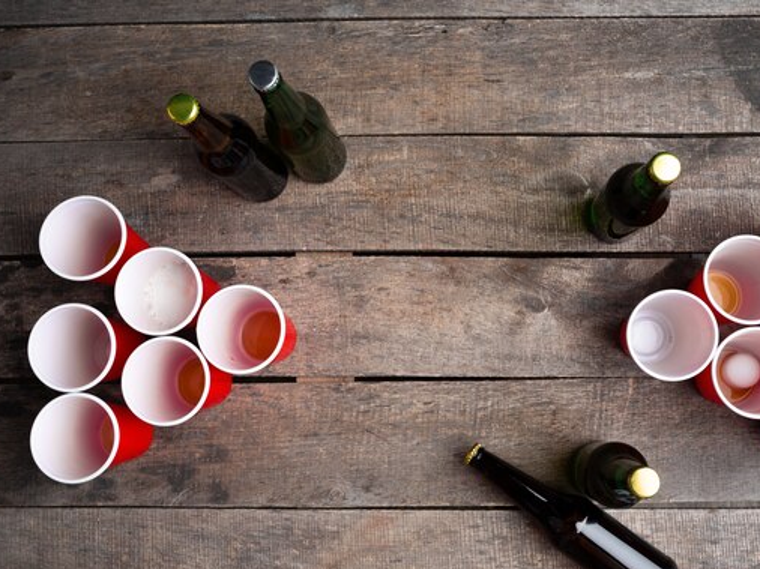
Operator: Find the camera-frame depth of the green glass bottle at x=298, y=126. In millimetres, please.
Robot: I'd say 769 mm.
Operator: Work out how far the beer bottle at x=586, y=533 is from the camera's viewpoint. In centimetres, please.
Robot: The depth is 79.3 cm.
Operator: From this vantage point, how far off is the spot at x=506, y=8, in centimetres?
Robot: 88.3 cm.
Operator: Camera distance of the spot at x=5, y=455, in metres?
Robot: Approximately 0.836 m.
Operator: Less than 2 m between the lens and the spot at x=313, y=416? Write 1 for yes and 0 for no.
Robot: 1
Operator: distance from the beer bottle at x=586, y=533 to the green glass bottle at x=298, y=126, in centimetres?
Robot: Close to 48.6 cm.
